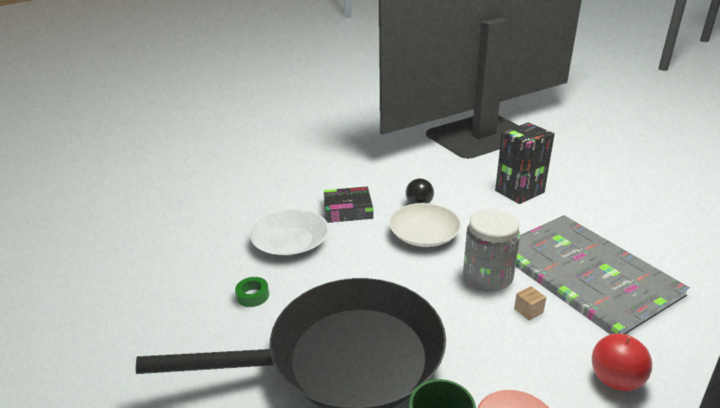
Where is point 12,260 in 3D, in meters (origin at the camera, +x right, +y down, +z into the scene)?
(-0.621, 0.101, 1.014)

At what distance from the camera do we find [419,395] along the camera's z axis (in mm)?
652

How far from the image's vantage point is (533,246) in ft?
3.21

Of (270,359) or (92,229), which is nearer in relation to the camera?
(270,359)

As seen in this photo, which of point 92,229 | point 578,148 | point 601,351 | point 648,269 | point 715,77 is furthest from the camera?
point 715,77

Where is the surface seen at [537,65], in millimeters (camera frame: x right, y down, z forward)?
(431, -336, 1375)

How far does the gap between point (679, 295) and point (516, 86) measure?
0.66 meters

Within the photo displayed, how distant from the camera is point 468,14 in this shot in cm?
119.9

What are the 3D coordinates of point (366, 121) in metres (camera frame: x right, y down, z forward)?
(0.017, -0.216, 1.483)

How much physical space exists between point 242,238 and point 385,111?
407 millimetres

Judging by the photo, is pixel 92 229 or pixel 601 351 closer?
pixel 601 351

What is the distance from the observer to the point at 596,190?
1.16 meters

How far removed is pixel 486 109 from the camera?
4.325ft

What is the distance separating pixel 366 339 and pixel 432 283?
0.17 meters

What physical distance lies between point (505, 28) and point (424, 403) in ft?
2.86

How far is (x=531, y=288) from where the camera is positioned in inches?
34.06

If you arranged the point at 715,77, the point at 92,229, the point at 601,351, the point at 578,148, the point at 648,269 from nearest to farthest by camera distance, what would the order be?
the point at 601,351
the point at 648,269
the point at 92,229
the point at 578,148
the point at 715,77

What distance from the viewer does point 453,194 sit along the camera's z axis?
1.16 meters

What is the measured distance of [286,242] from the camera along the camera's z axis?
103.0 centimetres

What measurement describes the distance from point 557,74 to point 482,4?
0.34 m

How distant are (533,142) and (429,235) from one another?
0.864ft

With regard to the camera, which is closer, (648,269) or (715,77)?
(648,269)

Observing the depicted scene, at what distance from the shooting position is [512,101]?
5.139ft
